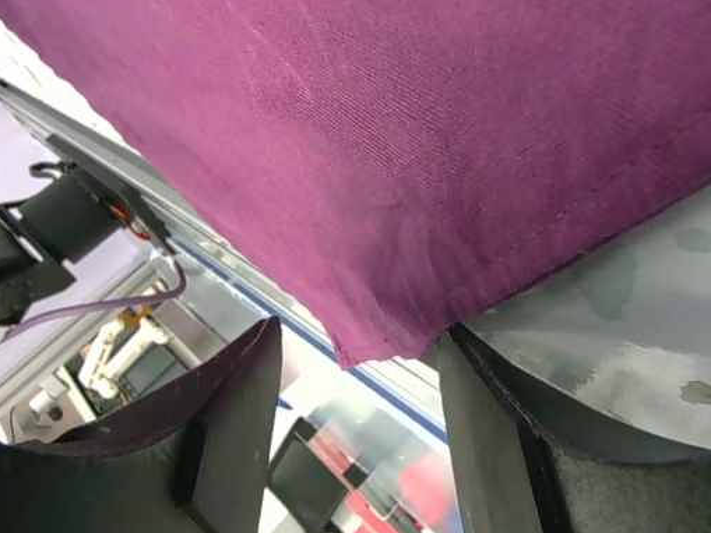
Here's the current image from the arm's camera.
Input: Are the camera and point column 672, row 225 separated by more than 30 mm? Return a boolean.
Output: True
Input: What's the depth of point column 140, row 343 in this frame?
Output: 156.7 cm
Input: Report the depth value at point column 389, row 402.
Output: 26.3 cm
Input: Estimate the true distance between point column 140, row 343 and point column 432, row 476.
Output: 138.5 cm
